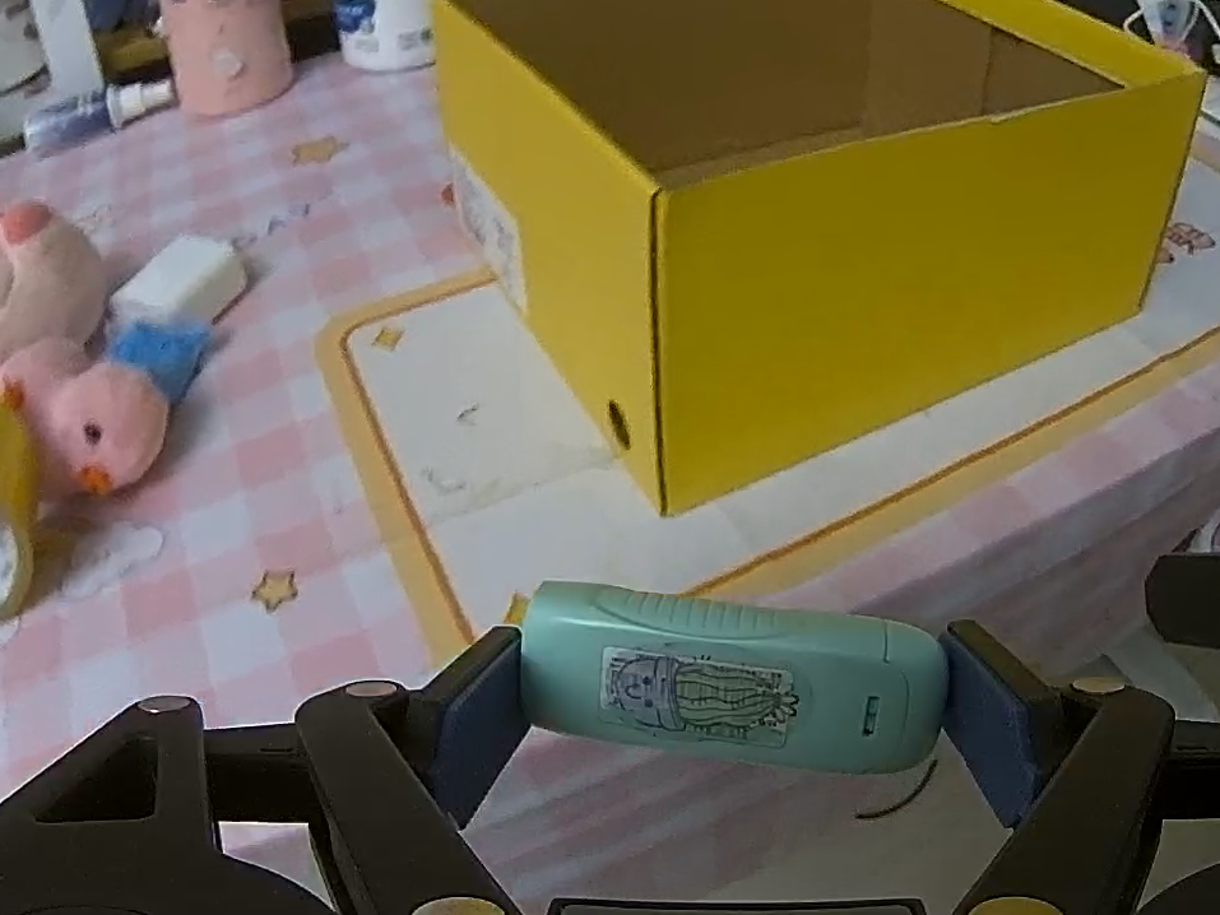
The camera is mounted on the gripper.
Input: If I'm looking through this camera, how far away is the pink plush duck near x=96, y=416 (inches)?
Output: 11.0
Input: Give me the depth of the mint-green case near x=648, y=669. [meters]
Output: 0.133
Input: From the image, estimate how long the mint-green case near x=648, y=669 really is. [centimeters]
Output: 6.2
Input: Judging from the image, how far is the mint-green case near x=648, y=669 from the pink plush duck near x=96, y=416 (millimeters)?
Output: 259
